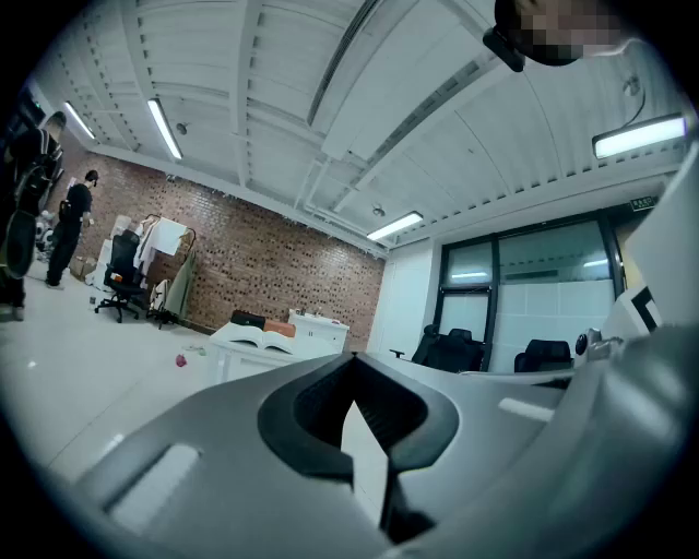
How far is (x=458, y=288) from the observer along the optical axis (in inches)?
93.14

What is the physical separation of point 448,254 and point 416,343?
1691 mm

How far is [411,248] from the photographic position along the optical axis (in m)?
3.227

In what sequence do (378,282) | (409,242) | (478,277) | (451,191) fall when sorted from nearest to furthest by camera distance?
(451,191)
(478,277)
(409,242)
(378,282)

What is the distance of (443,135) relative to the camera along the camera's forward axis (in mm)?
1230

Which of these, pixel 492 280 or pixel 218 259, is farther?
pixel 218 259

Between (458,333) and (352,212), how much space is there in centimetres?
271.3

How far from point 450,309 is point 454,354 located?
102.4cm

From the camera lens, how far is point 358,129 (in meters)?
1.188

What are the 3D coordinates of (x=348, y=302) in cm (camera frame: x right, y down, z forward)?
(-4.3, 57.4, 336.0)

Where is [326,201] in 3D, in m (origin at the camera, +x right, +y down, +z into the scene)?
(-0.470, -1.390, 2.920)

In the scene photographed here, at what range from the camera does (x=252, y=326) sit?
99.0 cm

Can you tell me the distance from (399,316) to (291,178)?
310.7 centimetres

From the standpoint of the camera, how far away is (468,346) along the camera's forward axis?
157.4cm

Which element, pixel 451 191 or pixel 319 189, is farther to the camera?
pixel 319 189

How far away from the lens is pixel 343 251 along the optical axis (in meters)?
3.410

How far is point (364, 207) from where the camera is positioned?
9.262 ft

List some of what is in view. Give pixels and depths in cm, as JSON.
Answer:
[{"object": "book", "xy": [262, 341], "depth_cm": 80.1}]
